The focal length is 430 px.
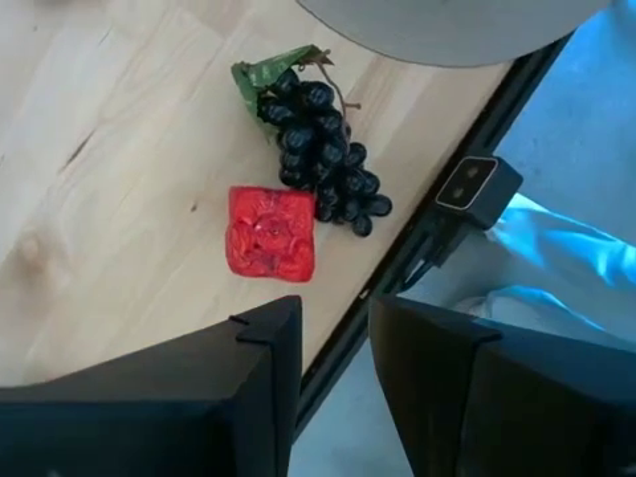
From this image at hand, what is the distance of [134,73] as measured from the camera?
0.282m

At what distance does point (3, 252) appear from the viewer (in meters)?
0.275

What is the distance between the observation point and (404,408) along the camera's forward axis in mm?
89

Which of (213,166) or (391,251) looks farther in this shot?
(391,251)

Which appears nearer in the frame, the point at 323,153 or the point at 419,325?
the point at 419,325

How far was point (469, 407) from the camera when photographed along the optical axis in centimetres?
6.6

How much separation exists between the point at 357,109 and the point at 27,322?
284 mm

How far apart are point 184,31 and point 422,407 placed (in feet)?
0.950

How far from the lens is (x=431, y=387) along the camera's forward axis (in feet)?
0.257

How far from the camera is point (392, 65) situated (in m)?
0.332

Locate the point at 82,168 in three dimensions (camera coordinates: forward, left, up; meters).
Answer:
(0.282, 0.160, 0.047)

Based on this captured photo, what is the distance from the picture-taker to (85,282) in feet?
0.961

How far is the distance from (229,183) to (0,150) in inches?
5.92

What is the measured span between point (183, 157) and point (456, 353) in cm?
26.9

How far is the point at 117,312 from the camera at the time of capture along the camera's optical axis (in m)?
0.302

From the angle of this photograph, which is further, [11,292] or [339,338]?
[339,338]

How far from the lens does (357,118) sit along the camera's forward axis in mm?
330

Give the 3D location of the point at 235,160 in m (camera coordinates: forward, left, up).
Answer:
(0.310, 0.061, 0.056)

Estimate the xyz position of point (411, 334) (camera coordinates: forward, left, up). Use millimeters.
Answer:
(86, -18, -19)

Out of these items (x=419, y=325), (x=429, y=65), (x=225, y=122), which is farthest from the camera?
(x=429, y=65)

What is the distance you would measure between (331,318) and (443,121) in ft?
0.601

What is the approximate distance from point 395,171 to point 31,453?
0.329 m

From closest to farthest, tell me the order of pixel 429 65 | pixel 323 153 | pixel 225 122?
pixel 323 153, pixel 225 122, pixel 429 65
